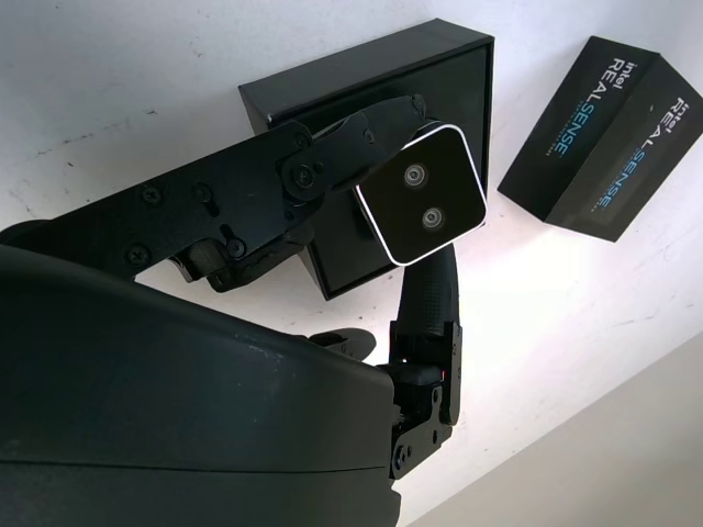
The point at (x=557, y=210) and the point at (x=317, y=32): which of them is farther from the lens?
The point at (x=557, y=210)
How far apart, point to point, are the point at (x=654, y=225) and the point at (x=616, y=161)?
Roughly 20.7 cm
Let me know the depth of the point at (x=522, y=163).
Roughly 24.4 cm
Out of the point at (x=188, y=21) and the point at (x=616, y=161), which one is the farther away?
The point at (x=616, y=161)
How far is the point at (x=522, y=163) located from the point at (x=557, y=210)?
Roughly 3.4 cm
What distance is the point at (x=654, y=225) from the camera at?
Roughly 39.0 cm
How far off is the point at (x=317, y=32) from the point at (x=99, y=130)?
Roughly 8.4 cm
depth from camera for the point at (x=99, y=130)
Roughly 14.5 cm
